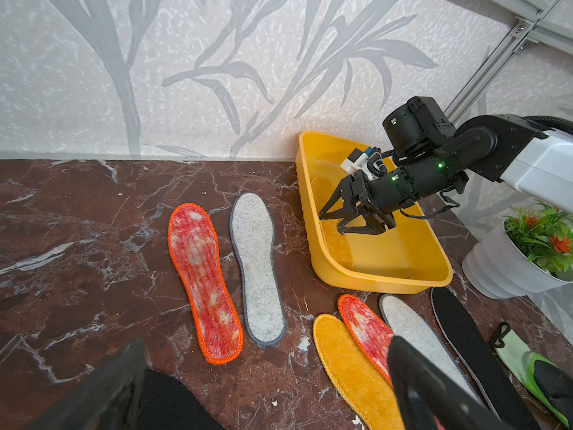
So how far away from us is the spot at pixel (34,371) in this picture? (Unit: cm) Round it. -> 23
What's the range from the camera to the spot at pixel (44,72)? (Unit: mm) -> 325
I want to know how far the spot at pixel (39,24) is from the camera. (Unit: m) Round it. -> 0.29
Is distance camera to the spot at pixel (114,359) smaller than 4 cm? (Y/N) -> N
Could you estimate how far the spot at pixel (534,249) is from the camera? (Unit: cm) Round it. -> 45
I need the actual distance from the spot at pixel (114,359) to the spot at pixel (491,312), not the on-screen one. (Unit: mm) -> 642
